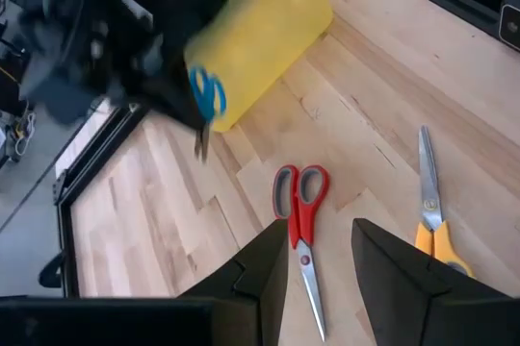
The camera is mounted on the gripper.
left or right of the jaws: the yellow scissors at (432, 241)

Right

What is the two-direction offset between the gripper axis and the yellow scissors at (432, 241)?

11.4cm to the right, then 9.5cm down

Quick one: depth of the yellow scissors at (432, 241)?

27.8cm

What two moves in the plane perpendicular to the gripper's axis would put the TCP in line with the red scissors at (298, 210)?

0.6cm to the left, then 10.5cm down

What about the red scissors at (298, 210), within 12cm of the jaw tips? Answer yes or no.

No

